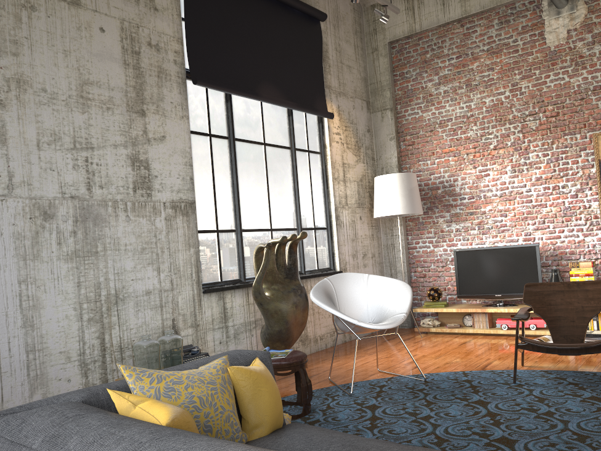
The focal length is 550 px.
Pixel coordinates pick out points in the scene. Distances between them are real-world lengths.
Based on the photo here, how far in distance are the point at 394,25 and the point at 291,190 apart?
3.28 m

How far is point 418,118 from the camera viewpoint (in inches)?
323

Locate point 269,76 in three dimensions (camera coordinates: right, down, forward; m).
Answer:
(-0.37, -1.79, 6.62)

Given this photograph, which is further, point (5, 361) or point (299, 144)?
point (299, 144)

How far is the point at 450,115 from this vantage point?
26.0ft

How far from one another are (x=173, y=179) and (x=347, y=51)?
4.06 metres

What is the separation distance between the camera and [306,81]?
722 cm

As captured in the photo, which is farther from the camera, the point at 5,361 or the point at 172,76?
the point at 172,76

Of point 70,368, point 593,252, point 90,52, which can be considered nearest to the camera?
point 70,368

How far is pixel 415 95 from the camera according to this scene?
823cm

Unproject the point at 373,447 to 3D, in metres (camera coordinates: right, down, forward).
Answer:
(0.25, 0.76, 1.86)

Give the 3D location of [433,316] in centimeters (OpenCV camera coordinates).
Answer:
(198, 136, 809)

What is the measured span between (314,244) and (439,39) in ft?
11.6

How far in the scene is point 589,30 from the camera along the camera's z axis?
22.4ft

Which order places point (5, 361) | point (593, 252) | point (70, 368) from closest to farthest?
1. point (5, 361)
2. point (70, 368)
3. point (593, 252)

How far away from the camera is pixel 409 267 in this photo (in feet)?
27.3

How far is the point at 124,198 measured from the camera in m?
4.86

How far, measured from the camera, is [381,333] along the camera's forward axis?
7.93m

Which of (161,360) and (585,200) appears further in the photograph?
(585,200)

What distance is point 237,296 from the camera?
585cm

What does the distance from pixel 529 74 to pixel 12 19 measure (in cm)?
604

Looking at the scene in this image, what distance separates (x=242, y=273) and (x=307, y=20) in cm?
357

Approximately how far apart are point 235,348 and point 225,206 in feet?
5.04
